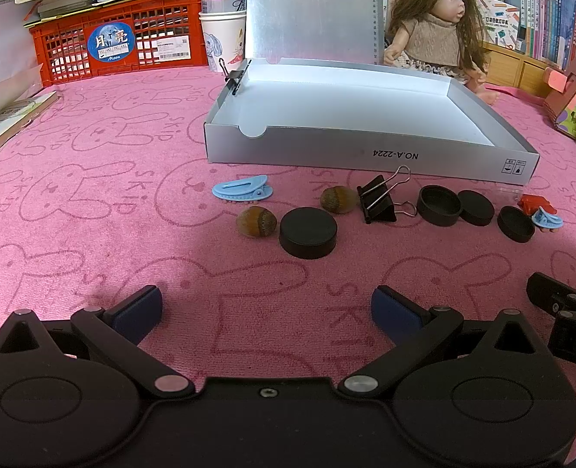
**Question:** Find the depth of the blue clip at column 242, row 189. In cm, please.
**Answer:** 21.0 cm

**Question:** State how much farther from the camera the red crate at column 115, row 43 is than the open silver box at column 357, row 152. In cm, please.
**Answer:** 21.7 cm

**Question:** I need to know which of the black binder clip at column 379, row 199 and the spot at pixel column 66, row 26 is farther from the camera.
**Answer:** the spot at pixel column 66, row 26

**Question:** Which one's further back, the spot at pixel column 235, row 304 or the spot at pixel column 230, row 398?
**Answer:** the spot at pixel column 235, row 304

**Question:** Depth-wise, how much farther is the spot at pixel column 272, row 179 than the spot at pixel column 227, row 298? In cm, please.
**Answer:** 7.6 cm

